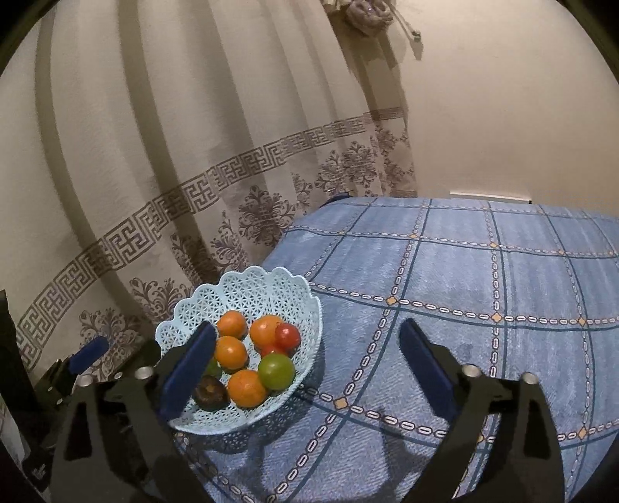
<question>Work out how far the spot at pixel (x=191, y=103) is from the camera's viewpoint. A rough figure will do.</question>
<answer>The spot at pixel (x=191, y=103) sits about 28 cm away.</answer>
<question>Work out how far the spot at pixel (x=214, y=266) is from the camera's viewpoint. A rough figure will do.</question>
<answer>The spot at pixel (x=214, y=266) sits about 37 cm away.</answer>
<question>Work out how far the spot at pixel (x=276, y=371) is from the camera's viewpoint. A rough figure will do.</question>
<answer>The spot at pixel (x=276, y=371) sits about 19 cm away.</answer>
<question>Work out how far the spot at pixel (x=234, y=305) is from the camera's viewpoint. A rough figure will do.</question>
<answer>The spot at pixel (x=234, y=305) sits about 31 cm away.</answer>
